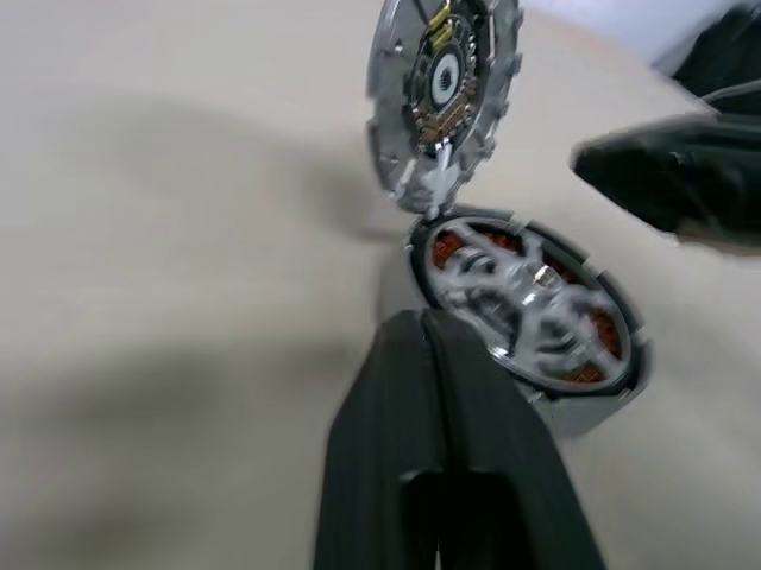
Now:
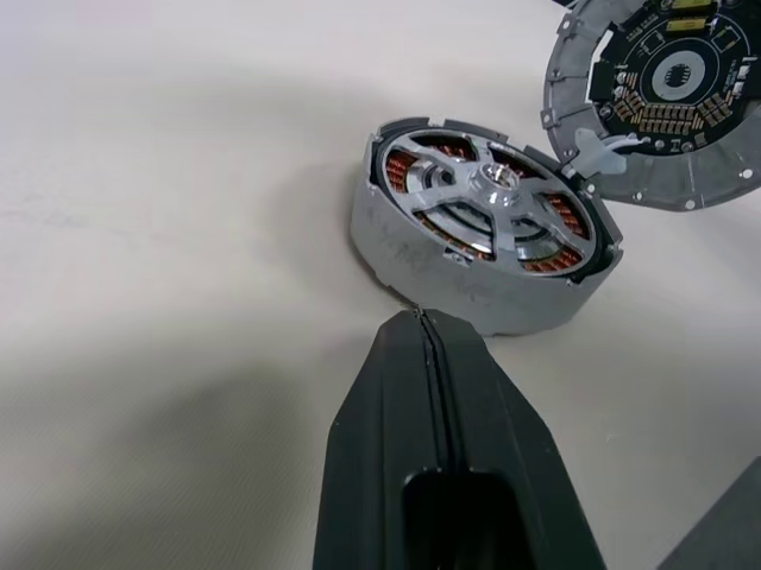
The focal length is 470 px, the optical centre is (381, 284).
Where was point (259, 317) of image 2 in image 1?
hidden
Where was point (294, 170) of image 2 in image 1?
hidden
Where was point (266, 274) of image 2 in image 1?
hidden
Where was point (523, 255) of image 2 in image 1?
moved
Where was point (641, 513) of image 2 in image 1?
out of view
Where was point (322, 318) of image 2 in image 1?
hidden
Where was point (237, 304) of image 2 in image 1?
hidden
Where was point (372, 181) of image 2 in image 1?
moved
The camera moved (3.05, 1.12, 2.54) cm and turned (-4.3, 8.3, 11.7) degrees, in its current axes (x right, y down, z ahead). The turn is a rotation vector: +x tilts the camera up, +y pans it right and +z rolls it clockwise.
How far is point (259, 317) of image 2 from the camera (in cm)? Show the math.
In image 1: hidden, so can't triangulate
Depth by eye: about 12.5 cm
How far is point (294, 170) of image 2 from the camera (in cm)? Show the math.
In image 1: hidden, so can't triangulate
Depth by eye: about 18.0 cm
